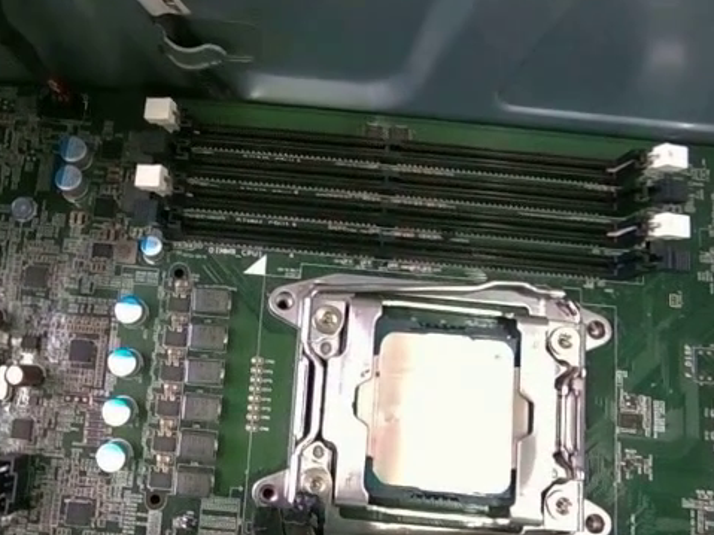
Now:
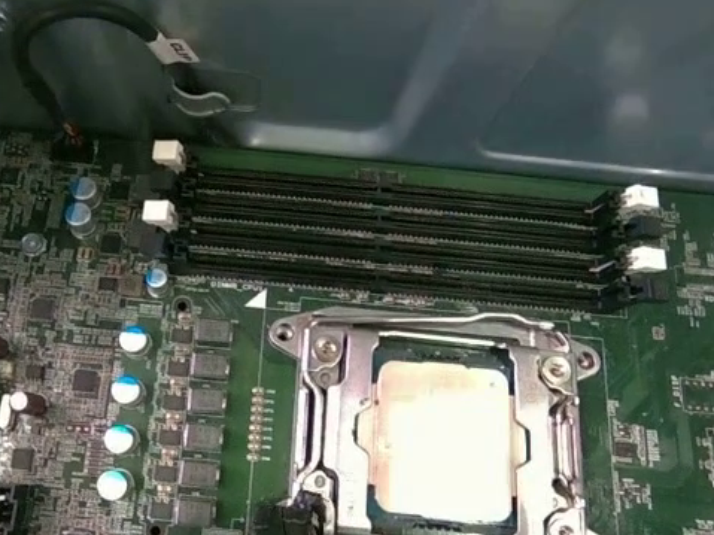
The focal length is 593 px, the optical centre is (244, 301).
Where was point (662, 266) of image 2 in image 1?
[685, 233]
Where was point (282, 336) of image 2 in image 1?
[282, 304]
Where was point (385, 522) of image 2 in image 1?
[382, 493]
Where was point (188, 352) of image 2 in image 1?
[186, 321]
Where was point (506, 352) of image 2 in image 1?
[513, 322]
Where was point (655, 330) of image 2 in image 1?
[672, 297]
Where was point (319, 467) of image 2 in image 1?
[318, 438]
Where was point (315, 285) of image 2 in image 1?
[317, 251]
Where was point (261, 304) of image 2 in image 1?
[261, 271]
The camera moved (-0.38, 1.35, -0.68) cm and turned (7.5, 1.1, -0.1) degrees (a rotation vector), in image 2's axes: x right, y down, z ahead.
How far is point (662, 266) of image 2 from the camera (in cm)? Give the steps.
In image 1: (685, 233)
Lens distortion: too large to triangulate
Estimated depth ~ 17.5 cm
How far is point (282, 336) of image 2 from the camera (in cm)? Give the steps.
In image 1: (282, 304)
Lens distortion: small
With the camera's turn undone = (282, 304) rotated by (-7.5, -1.1, 0.1) degrees = (271, 382)
Parallax in y = 382 - 336 = 46 px
Pixels from centre = 382 - 301 = 81 px
Depth = (focal length * move down - pixels from centre * move ahead) / parallax = (593 * 1.35 - 81 * (-0.68)) / 46 = (800.55 - (-55.08)) / 46 = 855.63 / 46 = 18.6 cm
